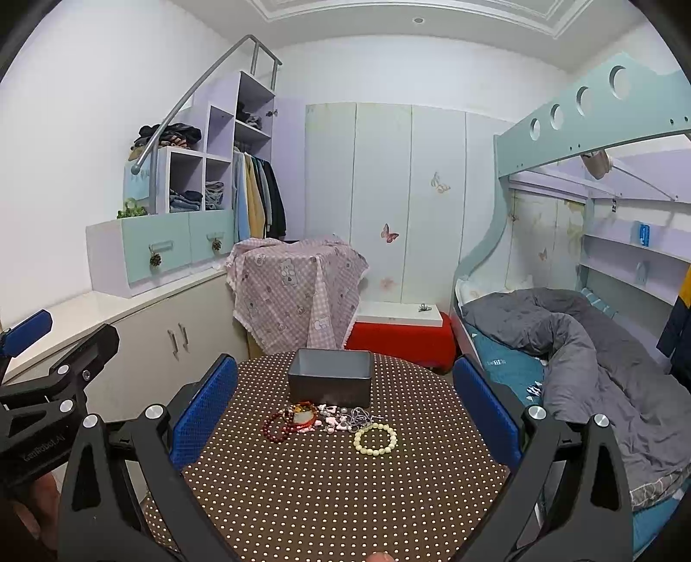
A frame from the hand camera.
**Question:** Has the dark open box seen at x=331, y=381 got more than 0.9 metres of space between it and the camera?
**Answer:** no

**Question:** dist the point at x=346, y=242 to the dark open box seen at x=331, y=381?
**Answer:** around 1.52 metres

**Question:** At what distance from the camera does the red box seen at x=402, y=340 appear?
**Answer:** around 1.61 metres

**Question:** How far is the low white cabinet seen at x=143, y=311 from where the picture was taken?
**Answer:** around 0.71 metres

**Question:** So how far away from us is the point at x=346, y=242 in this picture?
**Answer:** around 1.88 metres

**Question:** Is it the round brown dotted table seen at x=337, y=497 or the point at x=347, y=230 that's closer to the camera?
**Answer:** the round brown dotted table seen at x=337, y=497

